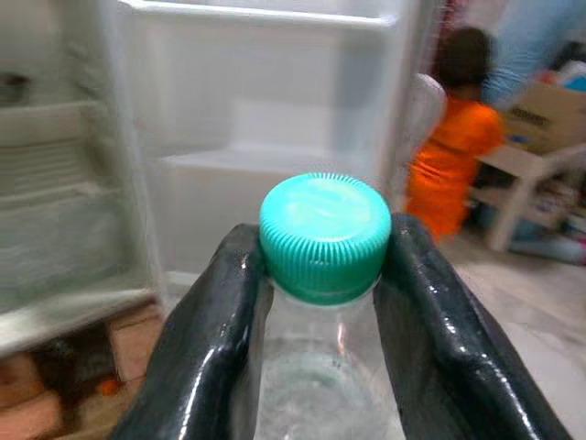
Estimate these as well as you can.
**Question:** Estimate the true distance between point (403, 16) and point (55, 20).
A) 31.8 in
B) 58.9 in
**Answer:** A

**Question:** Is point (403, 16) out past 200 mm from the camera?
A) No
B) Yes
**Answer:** B

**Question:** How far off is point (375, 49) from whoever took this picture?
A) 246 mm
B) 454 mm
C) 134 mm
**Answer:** B

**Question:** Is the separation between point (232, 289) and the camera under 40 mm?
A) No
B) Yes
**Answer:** A

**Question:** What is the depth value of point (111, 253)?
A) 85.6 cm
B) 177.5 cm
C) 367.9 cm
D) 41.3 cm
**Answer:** A

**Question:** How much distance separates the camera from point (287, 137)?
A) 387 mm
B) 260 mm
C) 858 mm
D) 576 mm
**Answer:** D

